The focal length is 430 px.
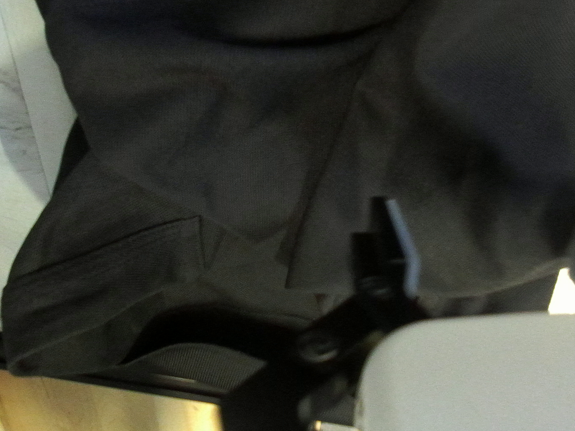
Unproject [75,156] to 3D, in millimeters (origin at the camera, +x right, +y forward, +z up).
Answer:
(-75, 156, 21)

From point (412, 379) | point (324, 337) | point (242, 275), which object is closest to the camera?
point (412, 379)

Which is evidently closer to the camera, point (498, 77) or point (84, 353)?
point (498, 77)

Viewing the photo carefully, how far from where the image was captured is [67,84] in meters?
0.144

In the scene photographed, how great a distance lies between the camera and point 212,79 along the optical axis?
13.7cm

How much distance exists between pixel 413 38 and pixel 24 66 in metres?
0.161

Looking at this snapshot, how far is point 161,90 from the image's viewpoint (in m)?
0.138

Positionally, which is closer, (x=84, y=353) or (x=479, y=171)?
(x=479, y=171)

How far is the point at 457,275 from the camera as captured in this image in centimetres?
14.8

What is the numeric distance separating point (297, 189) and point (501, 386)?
0.111 metres

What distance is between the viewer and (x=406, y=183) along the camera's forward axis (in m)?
0.144

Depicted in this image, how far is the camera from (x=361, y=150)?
0.479 ft

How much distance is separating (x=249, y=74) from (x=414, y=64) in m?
0.050

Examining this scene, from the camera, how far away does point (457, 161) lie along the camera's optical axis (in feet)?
0.452

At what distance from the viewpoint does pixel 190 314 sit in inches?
8.49

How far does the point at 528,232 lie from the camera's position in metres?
0.136

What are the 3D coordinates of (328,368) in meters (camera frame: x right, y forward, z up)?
(0.009, 0.093, -0.033)

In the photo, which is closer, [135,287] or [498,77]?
[498,77]

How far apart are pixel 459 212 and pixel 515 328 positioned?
0.074 metres

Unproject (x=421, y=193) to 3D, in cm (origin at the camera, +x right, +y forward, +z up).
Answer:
(4.5, 14.4, 0.7)

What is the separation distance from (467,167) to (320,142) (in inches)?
1.99

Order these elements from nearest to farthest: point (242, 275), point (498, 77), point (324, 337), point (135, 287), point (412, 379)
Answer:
point (412, 379), point (324, 337), point (498, 77), point (135, 287), point (242, 275)

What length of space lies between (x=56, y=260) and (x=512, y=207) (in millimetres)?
155
